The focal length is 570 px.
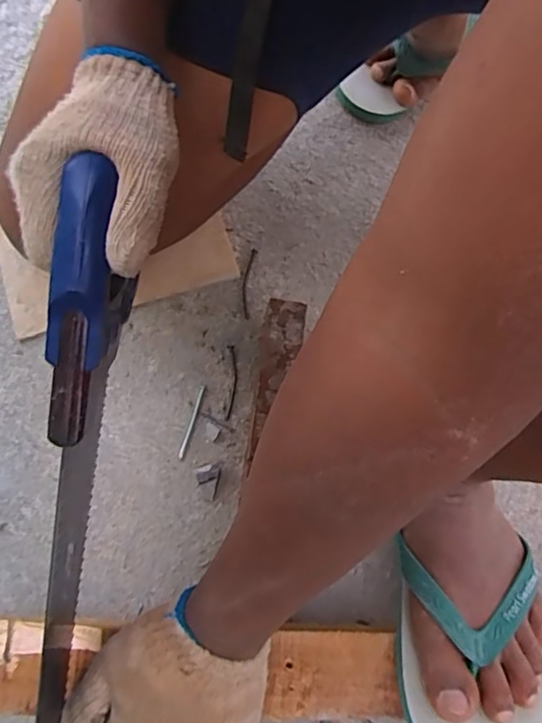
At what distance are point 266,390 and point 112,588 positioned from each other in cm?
22.7

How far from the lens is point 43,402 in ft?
1.772

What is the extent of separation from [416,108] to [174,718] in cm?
61.3

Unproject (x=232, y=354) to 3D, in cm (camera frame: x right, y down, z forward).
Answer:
(-3.9, -0.7, 56.6)

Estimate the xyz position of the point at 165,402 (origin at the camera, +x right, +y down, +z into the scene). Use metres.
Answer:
(-0.102, 0.040, 0.550)

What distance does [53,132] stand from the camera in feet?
0.979

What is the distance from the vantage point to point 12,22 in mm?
661

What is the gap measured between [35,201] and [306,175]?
1.243ft

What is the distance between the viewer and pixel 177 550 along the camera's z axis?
1.683ft

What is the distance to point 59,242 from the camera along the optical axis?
293 mm

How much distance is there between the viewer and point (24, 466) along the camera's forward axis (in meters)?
0.526

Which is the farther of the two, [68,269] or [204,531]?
[204,531]

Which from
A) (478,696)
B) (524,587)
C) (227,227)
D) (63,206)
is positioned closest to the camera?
(63,206)

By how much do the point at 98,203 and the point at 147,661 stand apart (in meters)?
0.275

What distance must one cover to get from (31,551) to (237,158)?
385 millimetres

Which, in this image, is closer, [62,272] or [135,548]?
[62,272]

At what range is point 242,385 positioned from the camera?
55.9 centimetres

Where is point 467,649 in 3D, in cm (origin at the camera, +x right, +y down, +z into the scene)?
(13.1, 19.2, 37.8)

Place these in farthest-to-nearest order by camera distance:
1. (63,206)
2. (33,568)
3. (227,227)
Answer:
(227,227) → (33,568) → (63,206)

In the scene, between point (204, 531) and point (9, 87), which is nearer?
point (204, 531)

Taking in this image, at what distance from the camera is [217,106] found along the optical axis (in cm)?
38.3

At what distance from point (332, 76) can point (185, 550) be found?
0.412 meters

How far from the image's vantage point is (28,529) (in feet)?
1.690
